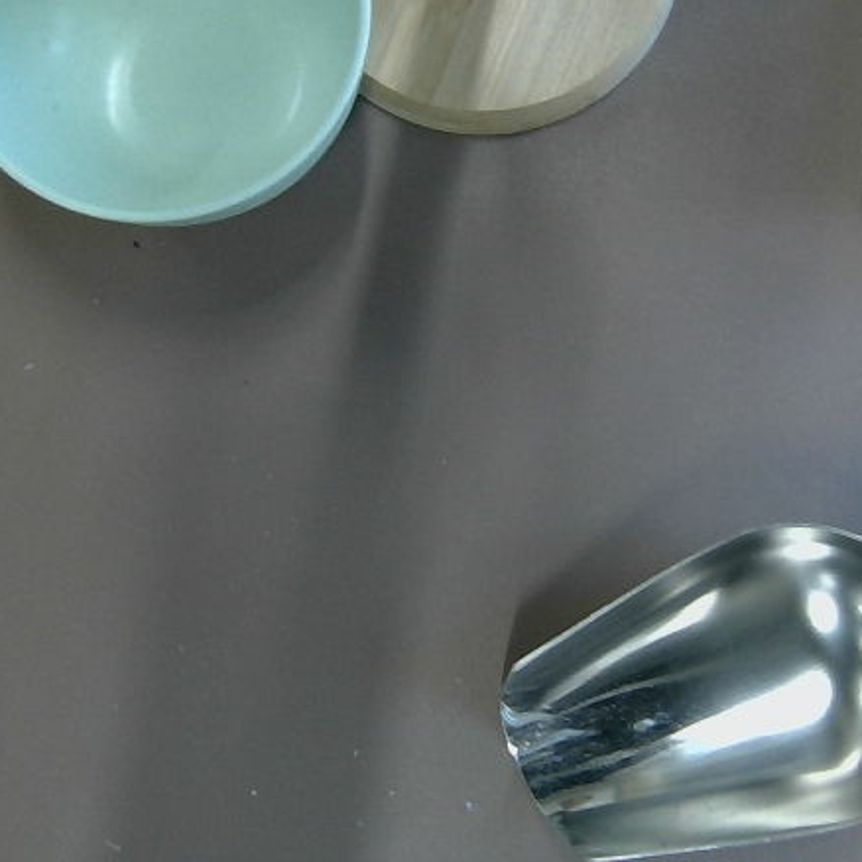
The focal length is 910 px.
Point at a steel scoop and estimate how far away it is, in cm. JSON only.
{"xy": [768, 693], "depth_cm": 30.3}
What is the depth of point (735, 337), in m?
0.34
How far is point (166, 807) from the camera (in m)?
0.32
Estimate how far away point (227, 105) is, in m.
0.33
